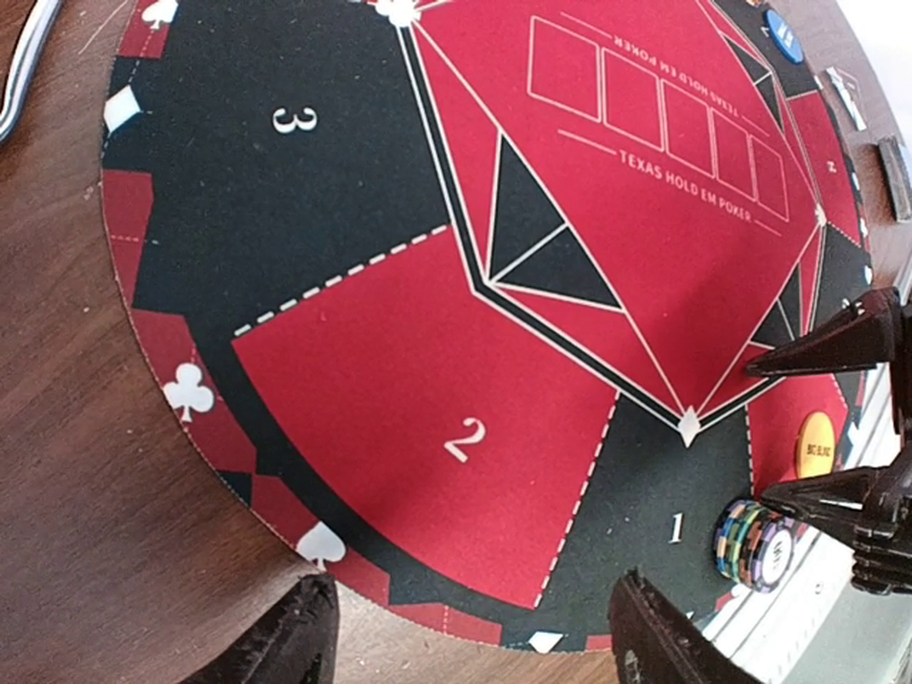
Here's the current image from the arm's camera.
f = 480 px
Is the blue disc at [783, 26] less than 97 cm away from the gripper tips or not?
Yep
In gripper-forward terms, how far away is the orange disc at [815, 446] from the tips?
13.0 cm
In image terms, is the orange disc at [815, 446] left of the end effector?
Nope
